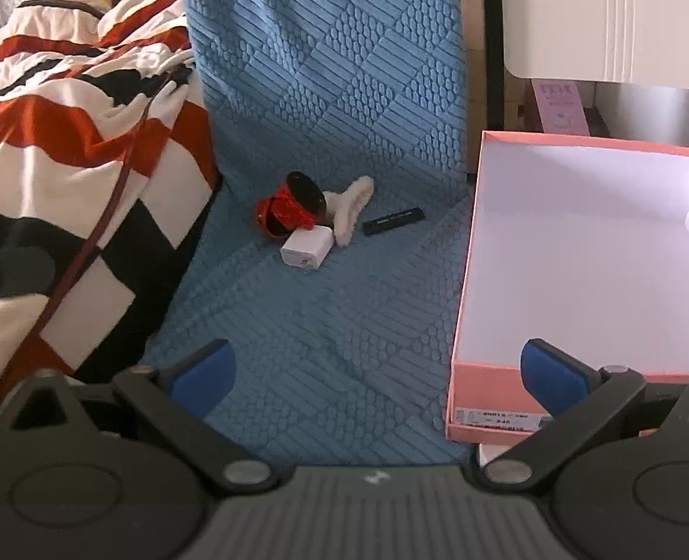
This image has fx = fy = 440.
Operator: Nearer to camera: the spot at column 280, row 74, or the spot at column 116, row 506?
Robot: the spot at column 116, row 506
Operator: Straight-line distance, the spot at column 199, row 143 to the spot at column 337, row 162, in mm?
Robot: 207 mm
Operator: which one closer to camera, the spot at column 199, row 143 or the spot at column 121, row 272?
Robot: the spot at column 121, row 272
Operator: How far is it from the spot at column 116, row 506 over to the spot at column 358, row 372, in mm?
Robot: 370 mm
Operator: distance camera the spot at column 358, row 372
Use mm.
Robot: 411 mm
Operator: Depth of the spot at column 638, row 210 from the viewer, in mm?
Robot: 494 mm
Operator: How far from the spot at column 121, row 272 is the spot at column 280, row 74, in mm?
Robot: 319 mm
